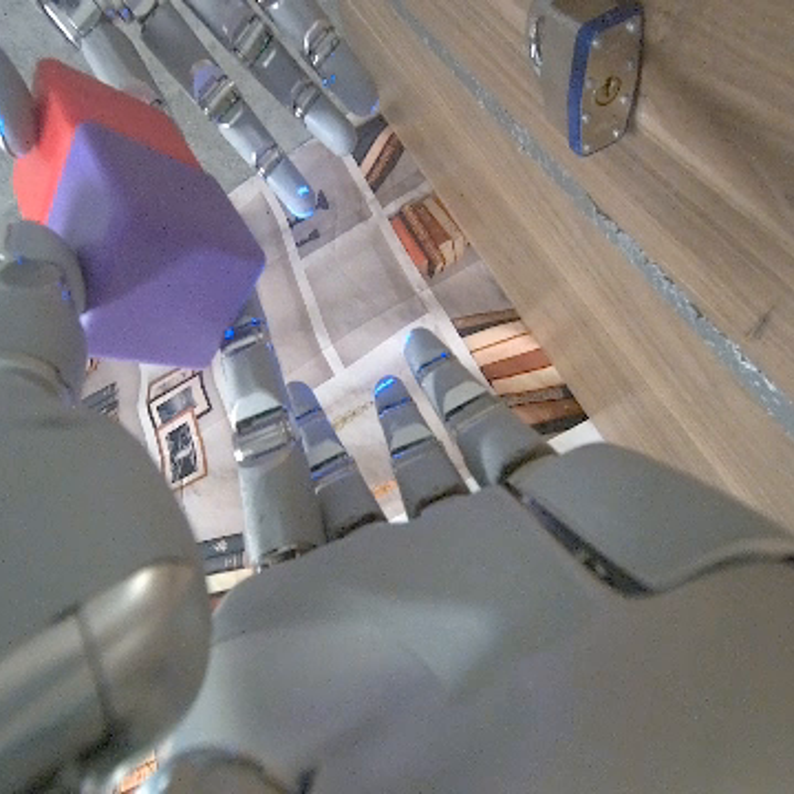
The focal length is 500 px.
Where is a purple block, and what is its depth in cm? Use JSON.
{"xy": [148, 221], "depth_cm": 11.1}
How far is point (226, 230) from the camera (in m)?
0.128
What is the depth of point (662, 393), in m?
0.332
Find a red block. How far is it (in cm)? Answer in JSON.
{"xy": [76, 98], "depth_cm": 13.9}
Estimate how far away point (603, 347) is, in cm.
39.1
